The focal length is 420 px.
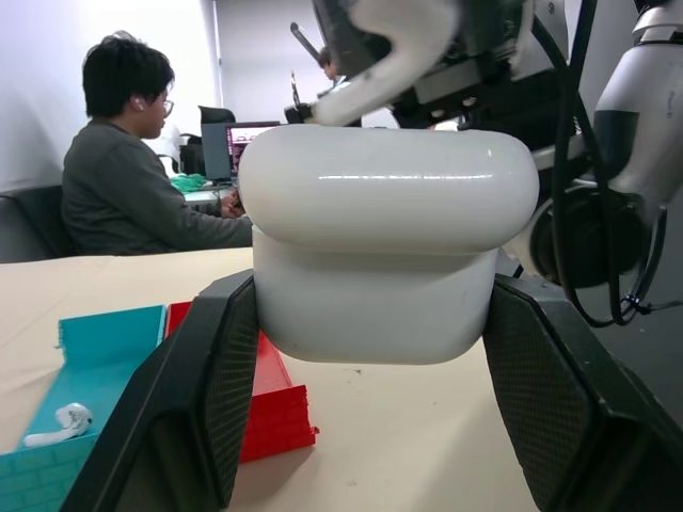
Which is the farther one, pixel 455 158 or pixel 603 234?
pixel 603 234

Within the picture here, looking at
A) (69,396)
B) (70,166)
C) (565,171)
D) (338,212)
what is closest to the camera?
(338,212)

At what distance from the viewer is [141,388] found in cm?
6.3

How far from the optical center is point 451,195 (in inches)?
2.84

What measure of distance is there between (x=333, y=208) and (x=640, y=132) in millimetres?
298

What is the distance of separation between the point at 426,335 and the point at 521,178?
0.116 feet

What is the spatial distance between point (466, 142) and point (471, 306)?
0.106 ft

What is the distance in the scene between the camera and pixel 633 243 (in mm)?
251

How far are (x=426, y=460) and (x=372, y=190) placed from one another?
29.0 centimetres

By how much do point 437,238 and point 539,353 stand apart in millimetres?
26

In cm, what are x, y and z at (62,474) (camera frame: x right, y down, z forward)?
(-15.4, 12.3, 23.3)

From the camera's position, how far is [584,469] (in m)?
0.060

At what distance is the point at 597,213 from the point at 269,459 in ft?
0.888

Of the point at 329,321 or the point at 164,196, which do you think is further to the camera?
the point at 164,196

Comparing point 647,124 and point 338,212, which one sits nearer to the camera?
point 338,212

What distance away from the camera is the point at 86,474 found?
5.5 cm

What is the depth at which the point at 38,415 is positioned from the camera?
1.137ft

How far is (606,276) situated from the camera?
25.0 centimetres

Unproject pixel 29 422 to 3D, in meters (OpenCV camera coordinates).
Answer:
(-0.249, 0.135, 0.335)

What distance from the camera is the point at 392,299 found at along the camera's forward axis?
8.4 centimetres

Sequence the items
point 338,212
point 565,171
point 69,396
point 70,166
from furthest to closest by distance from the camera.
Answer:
point 70,166
point 69,396
point 565,171
point 338,212

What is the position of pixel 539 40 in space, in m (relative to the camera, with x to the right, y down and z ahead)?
(0.091, -0.098, 0.186)

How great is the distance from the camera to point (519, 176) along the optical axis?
0.247 ft
